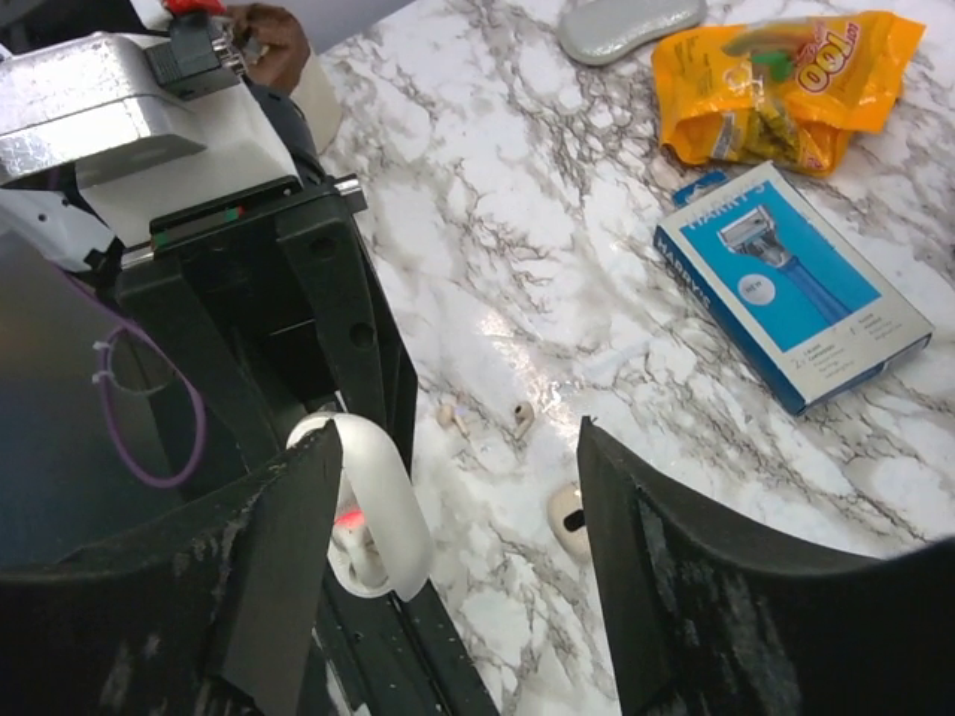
What's the camera depth reading for the flat blue-and-white razor box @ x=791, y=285? (Unit: centimetres)
45.8 cm
So is the flat blue-and-white razor box left of the fingers, or right of them?
right
